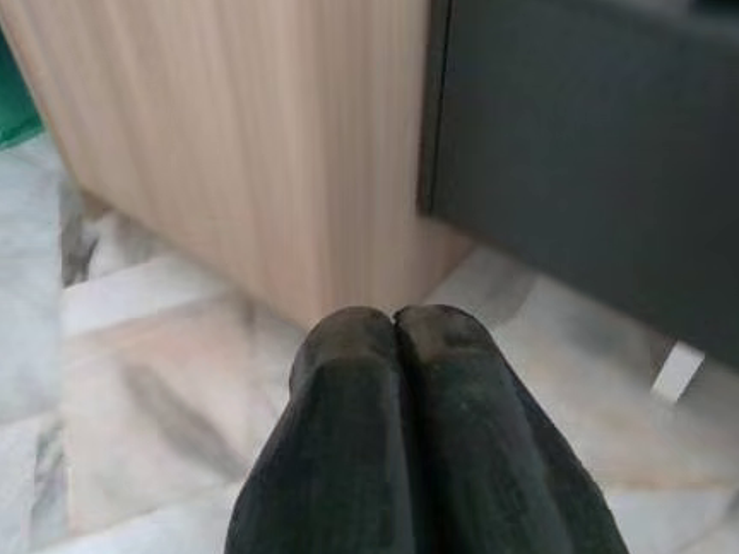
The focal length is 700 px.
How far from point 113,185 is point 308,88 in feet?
1.763

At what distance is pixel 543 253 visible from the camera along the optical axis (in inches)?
31.70

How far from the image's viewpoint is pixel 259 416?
0.940 metres

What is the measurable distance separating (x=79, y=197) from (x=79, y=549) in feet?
2.118

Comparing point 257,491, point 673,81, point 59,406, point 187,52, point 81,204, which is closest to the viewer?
point 257,491

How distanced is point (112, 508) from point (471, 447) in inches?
35.63

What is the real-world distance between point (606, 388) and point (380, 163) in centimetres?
47.4

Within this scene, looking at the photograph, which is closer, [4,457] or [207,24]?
[207,24]

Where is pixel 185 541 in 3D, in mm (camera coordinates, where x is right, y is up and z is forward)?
(-223, -320, 831)

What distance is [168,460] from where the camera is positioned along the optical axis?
899 mm

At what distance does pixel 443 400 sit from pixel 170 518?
2.855 feet

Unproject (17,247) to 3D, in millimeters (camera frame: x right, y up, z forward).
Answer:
(-588, 50, 1153)

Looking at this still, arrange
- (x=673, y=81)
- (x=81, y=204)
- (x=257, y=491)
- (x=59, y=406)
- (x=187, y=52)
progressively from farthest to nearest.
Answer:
1. (x=81, y=204)
2. (x=59, y=406)
3. (x=187, y=52)
4. (x=673, y=81)
5. (x=257, y=491)

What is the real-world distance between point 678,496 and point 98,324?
84.8 centimetres

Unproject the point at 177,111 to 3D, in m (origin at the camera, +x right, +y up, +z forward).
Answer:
(-0.221, 0.189, 0.791)

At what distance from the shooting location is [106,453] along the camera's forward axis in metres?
0.906

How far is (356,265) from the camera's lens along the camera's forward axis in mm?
832

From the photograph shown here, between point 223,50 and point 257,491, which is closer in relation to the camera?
point 257,491

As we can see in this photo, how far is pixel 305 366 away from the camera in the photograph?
78 mm

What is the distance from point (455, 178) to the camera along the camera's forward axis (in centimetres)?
81.6

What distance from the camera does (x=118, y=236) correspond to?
116.7 cm

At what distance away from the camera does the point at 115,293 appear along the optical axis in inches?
42.74

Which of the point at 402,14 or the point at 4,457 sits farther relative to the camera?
the point at 4,457
